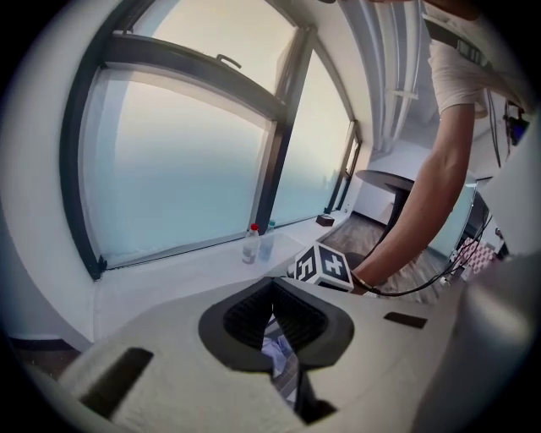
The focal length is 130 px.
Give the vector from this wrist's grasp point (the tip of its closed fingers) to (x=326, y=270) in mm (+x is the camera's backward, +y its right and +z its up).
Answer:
(-33, 60, -13)

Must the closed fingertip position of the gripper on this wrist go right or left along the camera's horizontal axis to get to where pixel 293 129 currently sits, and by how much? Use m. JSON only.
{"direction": "right", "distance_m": 0.144}

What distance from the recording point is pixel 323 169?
135.4 centimetres

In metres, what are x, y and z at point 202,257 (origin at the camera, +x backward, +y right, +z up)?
(-0.530, -0.316, -0.192)

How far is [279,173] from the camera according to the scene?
720 mm

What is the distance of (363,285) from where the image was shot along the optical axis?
0.635 feet

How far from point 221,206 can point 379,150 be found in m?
3.972

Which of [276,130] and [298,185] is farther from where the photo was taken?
[298,185]

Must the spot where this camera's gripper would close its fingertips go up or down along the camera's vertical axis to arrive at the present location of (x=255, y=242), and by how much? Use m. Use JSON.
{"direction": "down", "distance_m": 0.059}

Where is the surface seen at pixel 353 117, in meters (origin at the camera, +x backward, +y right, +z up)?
(-1.456, 1.248, 1.486)

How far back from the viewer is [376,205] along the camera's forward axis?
2789 millimetres

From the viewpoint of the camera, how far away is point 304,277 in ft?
0.516

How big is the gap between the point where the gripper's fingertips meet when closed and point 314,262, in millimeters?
65

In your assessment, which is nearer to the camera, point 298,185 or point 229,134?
point 229,134

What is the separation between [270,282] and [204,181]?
1.802 ft

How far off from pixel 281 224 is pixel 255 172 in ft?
1.840

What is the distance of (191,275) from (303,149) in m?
1.077

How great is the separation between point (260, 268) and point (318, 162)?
3.732 feet

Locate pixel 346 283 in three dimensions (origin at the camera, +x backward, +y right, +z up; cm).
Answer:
(-13.7, 9.4, -8.6)

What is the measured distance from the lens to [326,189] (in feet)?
5.487

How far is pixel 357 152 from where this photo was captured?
2.216 meters

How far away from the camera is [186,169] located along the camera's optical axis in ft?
1.437

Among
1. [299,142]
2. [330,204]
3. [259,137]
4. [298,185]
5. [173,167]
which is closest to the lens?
[173,167]

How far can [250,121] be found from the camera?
21.15 inches

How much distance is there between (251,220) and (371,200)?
345.6cm

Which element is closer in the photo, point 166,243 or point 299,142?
point 166,243

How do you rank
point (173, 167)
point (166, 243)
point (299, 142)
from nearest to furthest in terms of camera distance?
1. point (173, 167)
2. point (166, 243)
3. point (299, 142)
